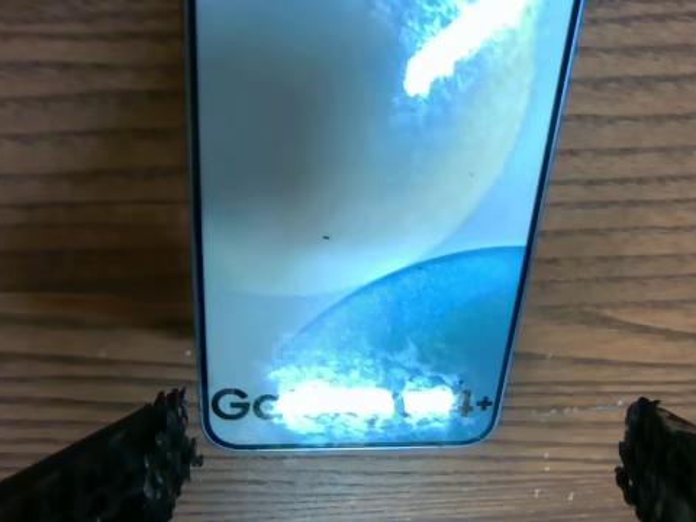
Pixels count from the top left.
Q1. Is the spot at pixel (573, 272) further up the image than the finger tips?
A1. Yes.

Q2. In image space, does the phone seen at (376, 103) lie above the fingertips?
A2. Yes.

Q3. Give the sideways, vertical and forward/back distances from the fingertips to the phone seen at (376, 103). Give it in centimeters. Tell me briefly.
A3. 0.6 cm left, 6.0 cm up and 2.4 cm forward.

